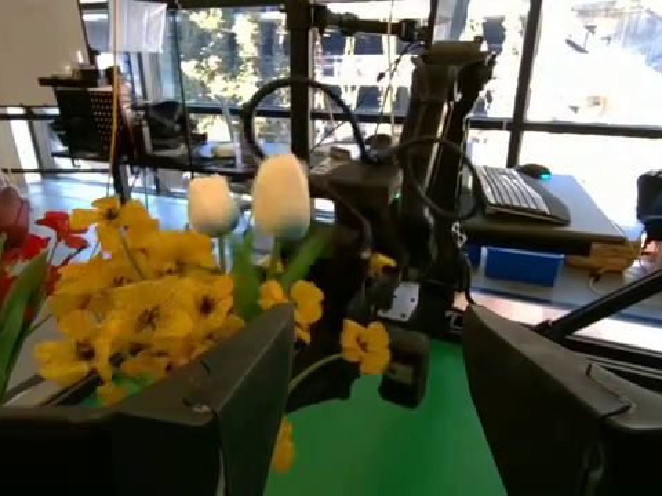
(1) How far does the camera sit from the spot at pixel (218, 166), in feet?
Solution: 7
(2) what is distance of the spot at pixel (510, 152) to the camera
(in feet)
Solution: 11
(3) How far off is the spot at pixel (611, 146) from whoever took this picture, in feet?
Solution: 10
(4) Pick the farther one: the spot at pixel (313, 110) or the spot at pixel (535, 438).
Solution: spot at pixel (313, 110)
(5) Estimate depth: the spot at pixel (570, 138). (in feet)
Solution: 10
